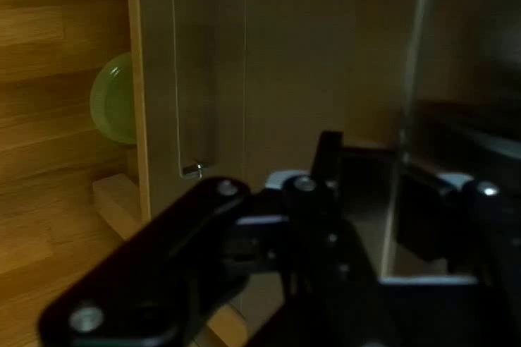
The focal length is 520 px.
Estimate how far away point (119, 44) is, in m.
0.92
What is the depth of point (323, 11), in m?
0.42
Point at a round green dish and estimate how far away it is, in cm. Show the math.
Pixel: (112, 109)
Edge pixels: (109, 61), (113, 140)
Size in the image = sqrt((113 - 109)**2 + (140 - 61)**2) = 79 px
Physical size ~ 14.6 cm
Distance from the camera = focal length * physical size / size in the image = 520 * 14.6 / 79 = 96.1 cm
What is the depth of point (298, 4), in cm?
43.8
